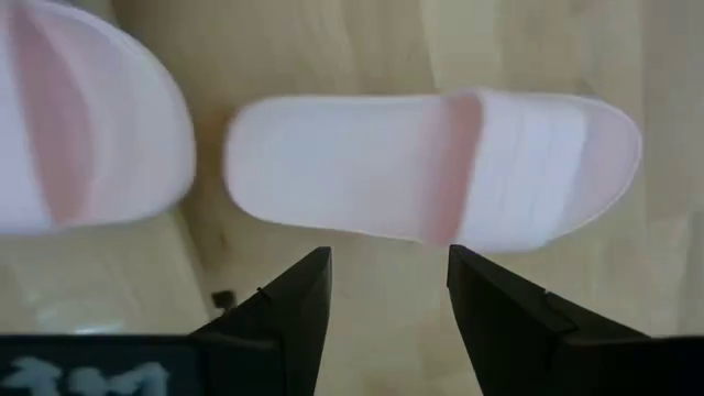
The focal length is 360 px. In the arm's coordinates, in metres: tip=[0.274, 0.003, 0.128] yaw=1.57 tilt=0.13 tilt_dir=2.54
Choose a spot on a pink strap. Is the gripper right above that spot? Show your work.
Pink strap: at (534, 131)
Going straight down, the gripper lands at: (358, 183)
Gap right in the picture ≈ 0.096 m
Gap up in the picture ≈ 0.033 m
Picture right, in the arm's axes = (cos(yaw), sin(yaw)) = (cos(1.57), sin(1.57)) = (0.001, 1.000)
Picture up, in the arm's axes = (-sin(yaw), cos(yaw)) = (-1.000, 0.001)
Move = gap right × picture right + gap up × picture up = 0.096 × (0.001, 1.000) + 0.033 × (-1.000, 0.001) = (-0.033, 0.096) m
New position = tip + move = (0.274, 0.003) + (-0.033, 0.096) = (0.241, 0.099) m
Length of the move = √((-0.033)² + 0.096²) = 0.102 m
Lined up (within 0.02 m)? 0.102 ≥ 0.02, so no
